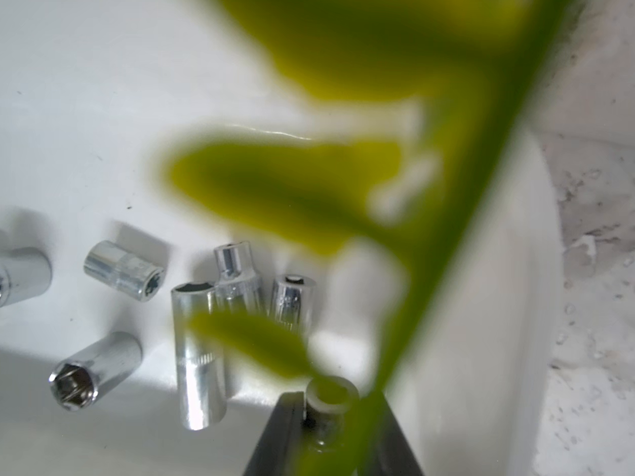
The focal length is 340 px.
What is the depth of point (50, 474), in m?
0.136
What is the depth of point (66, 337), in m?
0.140
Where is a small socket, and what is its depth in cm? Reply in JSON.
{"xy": [112, 265], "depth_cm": 12.5}
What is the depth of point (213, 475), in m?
0.137
